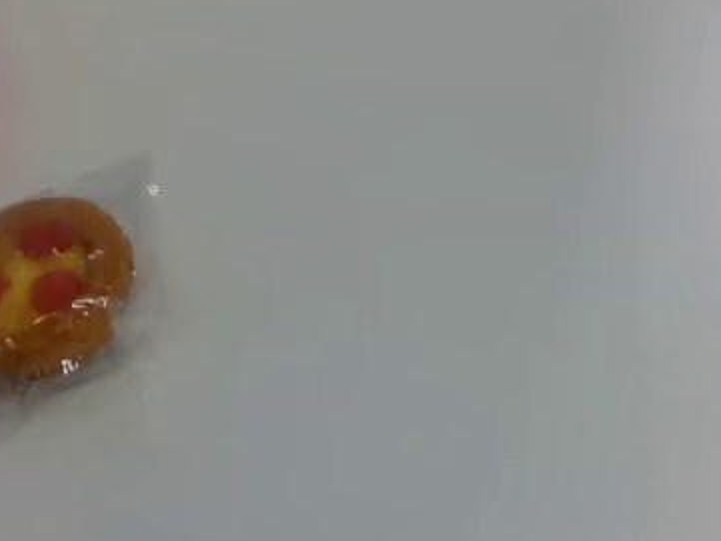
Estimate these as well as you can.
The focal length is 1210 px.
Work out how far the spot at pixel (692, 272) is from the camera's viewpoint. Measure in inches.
18.4
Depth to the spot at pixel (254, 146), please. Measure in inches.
20.7
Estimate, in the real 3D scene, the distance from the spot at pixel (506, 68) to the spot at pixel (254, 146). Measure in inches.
4.7
